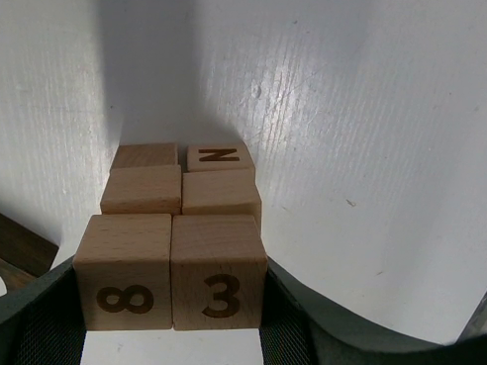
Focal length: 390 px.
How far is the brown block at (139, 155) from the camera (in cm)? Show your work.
Real size ≈ 2.9 cm
Endpoints: (115, 157), (177, 153)
Size in pixels = √((177 - 115)² + (157 - 153)²) = 62 px
Distance from the camera = focal length · real size / size in pixels = 390 · 2.9 / 62 = 18.2 cm
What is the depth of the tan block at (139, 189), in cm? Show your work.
Real size ≈ 2.9 cm
Endpoints: (105, 189), (180, 189)
Size in pixels = 180 - 105 = 75 px
Distance from the camera = focal length · real size / size in pixels = 390 · 2.9 / 75 = 15.1 cm
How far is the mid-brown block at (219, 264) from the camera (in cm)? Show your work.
Real size ≈ 3.8 cm
Endpoints: (219, 216), (219, 328)
Size in pixels = 328 - 216 = 112 px
Distance from the camera = focal length · real size / size in pixels = 390 · 3.8 / 112 = 13.2 cm
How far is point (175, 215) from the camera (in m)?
0.14
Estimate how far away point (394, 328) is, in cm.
26.4
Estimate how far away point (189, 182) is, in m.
0.16
